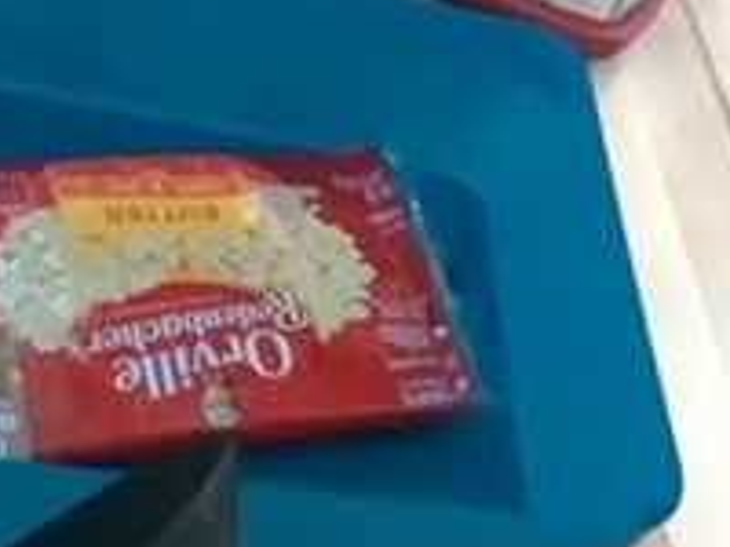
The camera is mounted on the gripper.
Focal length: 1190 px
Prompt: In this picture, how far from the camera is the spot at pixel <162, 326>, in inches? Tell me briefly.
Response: The distance between the lens and the spot at pixel <162, 326> is 13.3 in.

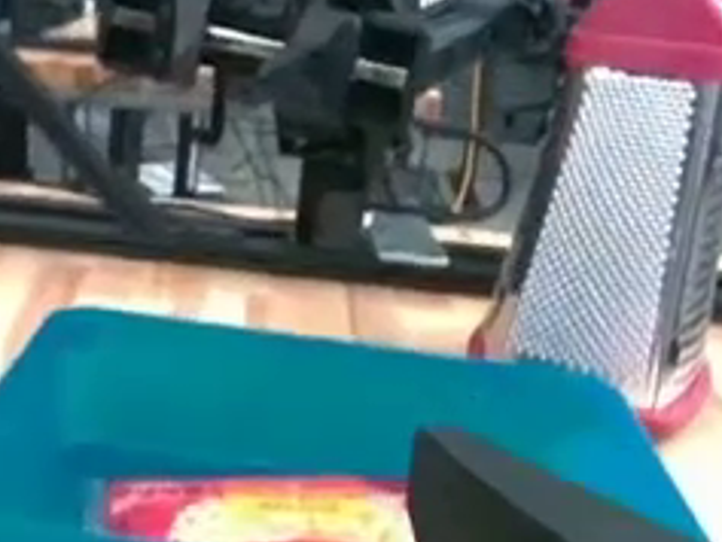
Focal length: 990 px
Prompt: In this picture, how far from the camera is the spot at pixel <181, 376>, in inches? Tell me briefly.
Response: The distance between the lens and the spot at pixel <181, 376> is 18.2 in.

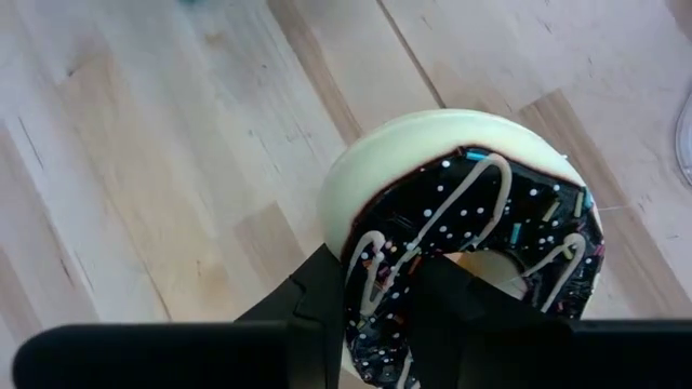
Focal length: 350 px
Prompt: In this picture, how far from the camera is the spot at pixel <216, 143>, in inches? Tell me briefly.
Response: The distance between the lens and the spot at pixel <216, 143> is 7.0 in.

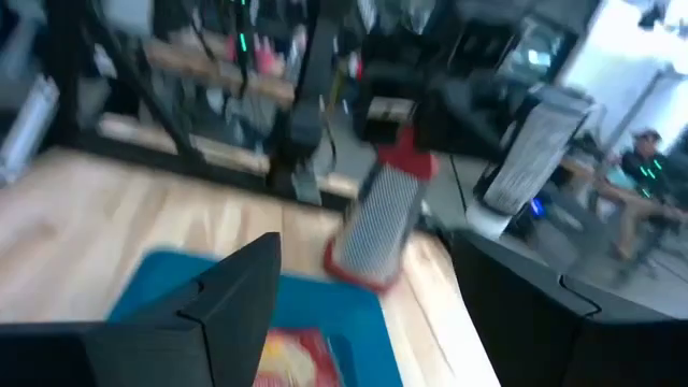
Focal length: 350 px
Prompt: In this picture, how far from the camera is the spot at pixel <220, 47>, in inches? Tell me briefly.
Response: The distance between the lens and the spot at pixel <220, 47> is 67.8 in.

